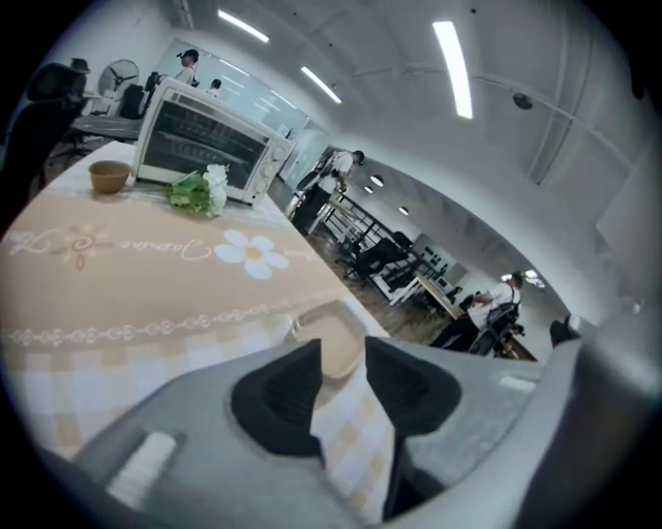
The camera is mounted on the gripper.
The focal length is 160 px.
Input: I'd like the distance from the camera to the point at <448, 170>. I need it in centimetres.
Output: 224.4 centimetres
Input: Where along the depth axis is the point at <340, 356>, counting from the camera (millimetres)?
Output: 263 millimetres
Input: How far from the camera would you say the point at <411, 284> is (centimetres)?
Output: 243.6 centimetres
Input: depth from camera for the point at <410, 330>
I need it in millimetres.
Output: 2298 millimetres
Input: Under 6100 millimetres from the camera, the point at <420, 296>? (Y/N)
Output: Y
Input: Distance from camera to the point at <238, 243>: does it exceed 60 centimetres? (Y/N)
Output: N
